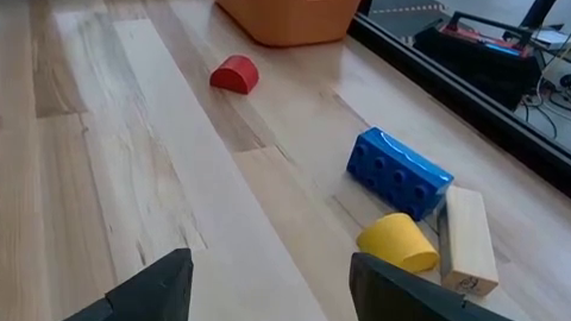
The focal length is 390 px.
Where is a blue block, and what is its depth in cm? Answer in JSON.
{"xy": [411, 182], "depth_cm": 24.6}
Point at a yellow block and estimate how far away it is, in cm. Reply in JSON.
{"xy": [394, 240], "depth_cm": 22.0}
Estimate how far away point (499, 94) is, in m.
1.741
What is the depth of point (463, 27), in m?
1.789
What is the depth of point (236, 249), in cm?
22.8
